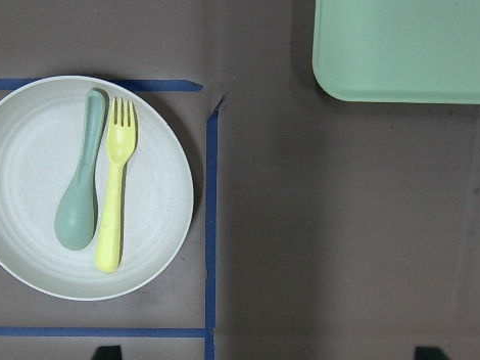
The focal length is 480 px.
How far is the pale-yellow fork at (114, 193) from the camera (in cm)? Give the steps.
True span ≈ 16.2 cm
Opposite edges: (104, 271), (127, 99)
Span in pixels = √((127 − 104)² + (271 − 99)²) = 174 px
Depth = focal length × true span / span in pixels = 480 × 16.2 / 174 = 44.7 cm
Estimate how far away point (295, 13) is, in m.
0.410
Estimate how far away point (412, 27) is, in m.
0.410
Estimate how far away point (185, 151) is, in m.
0.443
